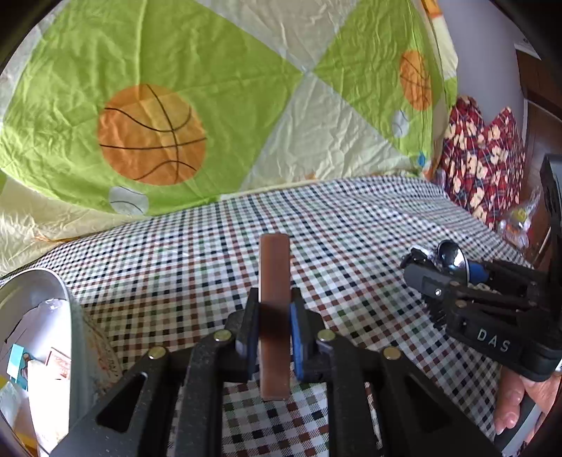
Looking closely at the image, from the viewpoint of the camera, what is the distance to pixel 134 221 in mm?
305

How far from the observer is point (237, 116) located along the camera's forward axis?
0.875 ft

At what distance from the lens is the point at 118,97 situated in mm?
172

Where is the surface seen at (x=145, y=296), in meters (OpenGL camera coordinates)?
(-0.133, -0.058, -0.187)

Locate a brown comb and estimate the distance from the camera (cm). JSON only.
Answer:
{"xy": [274, 309], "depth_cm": 10.4}

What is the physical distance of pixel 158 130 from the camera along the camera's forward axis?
0.229 metres

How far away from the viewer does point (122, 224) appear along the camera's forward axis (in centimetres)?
29.8

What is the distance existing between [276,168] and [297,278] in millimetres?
215

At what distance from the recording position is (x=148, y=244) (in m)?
0.257

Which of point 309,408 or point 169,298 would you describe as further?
point 169,298

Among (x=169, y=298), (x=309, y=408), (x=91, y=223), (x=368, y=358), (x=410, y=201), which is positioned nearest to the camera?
(x=368, y=358)

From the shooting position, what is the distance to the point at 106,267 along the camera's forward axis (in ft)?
0.717

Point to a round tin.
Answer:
[39, 348]

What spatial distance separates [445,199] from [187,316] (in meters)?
0.551

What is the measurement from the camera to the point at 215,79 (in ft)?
0.719

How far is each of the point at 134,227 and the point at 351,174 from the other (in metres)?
0.417

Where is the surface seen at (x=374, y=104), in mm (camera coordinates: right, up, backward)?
(197, 267, -328)

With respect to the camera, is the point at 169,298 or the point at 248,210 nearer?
the point at 169,298

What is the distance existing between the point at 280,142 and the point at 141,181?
0.740ft
